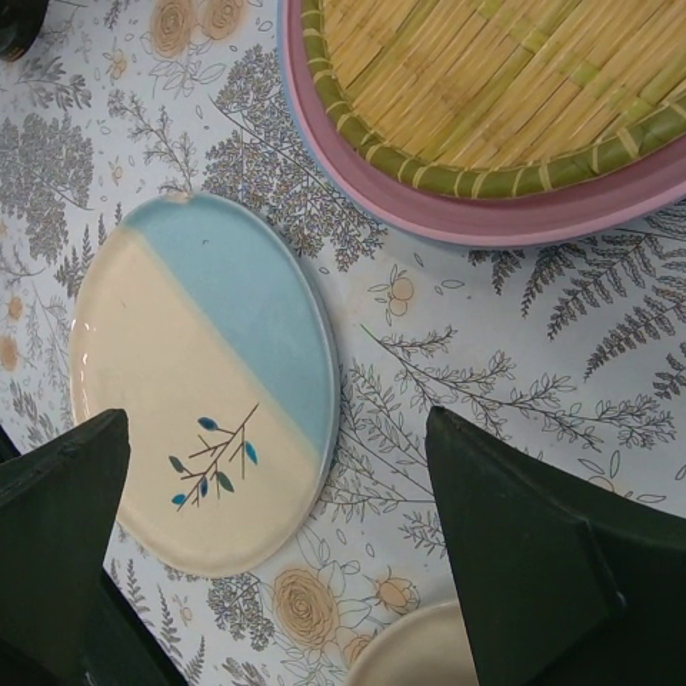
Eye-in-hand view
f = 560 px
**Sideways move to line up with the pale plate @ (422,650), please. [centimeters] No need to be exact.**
right 6 cm

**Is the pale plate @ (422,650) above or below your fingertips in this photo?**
below

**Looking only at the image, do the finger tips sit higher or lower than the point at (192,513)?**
higher

